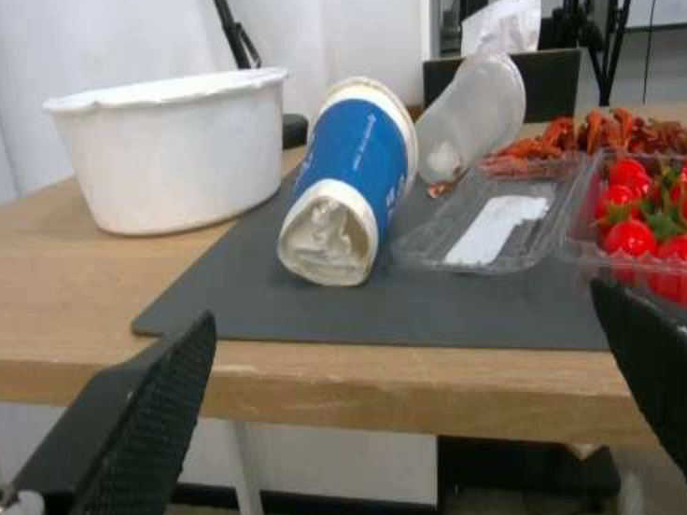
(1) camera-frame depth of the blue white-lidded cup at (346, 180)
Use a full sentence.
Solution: Relative to the camera, the blue white-lidded cup at (346, 180) sits at a depth of 28.3 cm.
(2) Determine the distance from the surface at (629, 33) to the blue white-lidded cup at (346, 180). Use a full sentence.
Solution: The distance from the surface at (629, 33) to the blue white-lidded cup at (346, 180) is 265.5 cm.
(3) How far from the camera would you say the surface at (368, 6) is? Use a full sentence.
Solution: Seen from the camera, the surface at (368, 6) lies at a depth of 76.3 cm.
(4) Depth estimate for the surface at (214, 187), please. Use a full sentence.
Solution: From where the picture was taken, the surface at (214, 187) is about 41.5 cm away.
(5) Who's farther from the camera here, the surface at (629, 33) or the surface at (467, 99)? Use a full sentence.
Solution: As for the surface at (629, 33) and the surface at (467, 99), the farther away is the surface at (629, 33).
